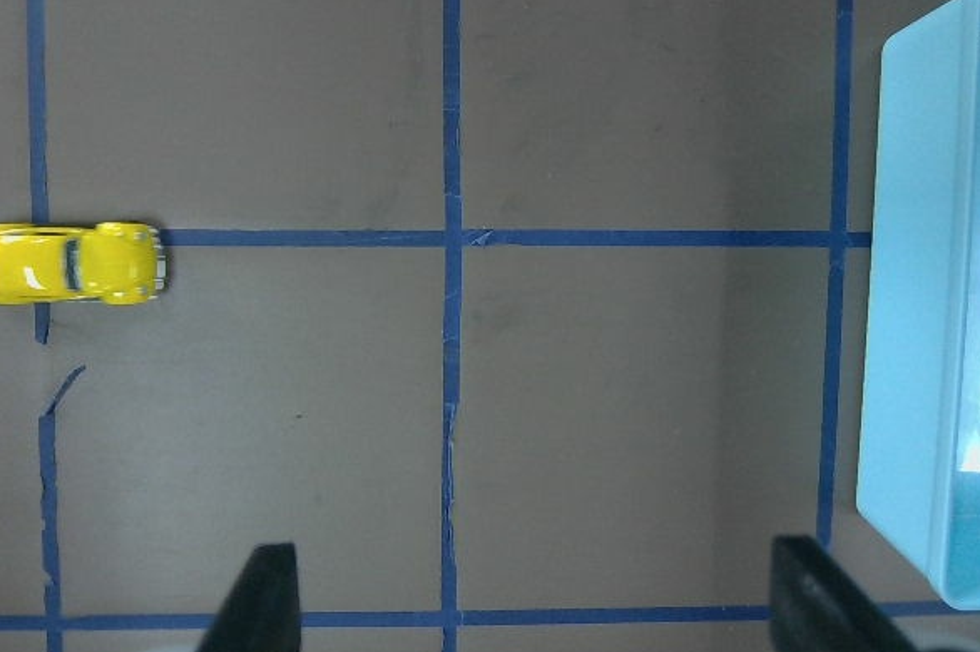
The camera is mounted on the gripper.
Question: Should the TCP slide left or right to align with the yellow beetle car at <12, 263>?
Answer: Hmm, left.

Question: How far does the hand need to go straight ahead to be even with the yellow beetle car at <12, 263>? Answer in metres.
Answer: About 0.287m along the axis.

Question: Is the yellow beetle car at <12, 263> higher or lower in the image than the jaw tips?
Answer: In the image, the yellow beetle car at <12, 263> appears higher than the jaw tips.

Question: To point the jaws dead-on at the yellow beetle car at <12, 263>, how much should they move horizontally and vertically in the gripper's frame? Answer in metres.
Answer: You'd move 0.276m to the left and 0.039m up.

